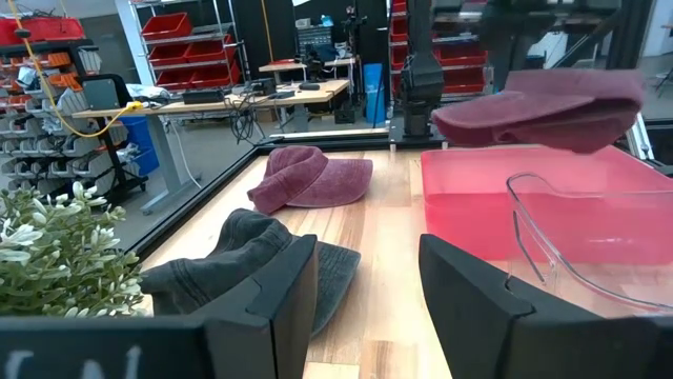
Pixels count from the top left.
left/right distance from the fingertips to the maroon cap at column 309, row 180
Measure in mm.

Relative to the jaws, the side-to-side position of the maroon cap at column 309, row 180 is 58 millimetres left.

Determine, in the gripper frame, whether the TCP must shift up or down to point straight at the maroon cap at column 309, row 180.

For pointing at the maroon cap at column 309, row 180, the required vertical shift in the tool frame is down.

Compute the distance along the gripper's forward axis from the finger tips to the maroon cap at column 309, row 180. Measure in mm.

Ignoring sideways offset, the maroon cap at column 309, row 180 is ahead of the fingertips along the tool axis by 408 millimetres.

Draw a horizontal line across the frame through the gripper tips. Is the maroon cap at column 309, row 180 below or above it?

In the frame, the maroon cap at column 309, row 180 is above the gripper tips.

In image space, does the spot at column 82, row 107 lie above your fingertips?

Yes.

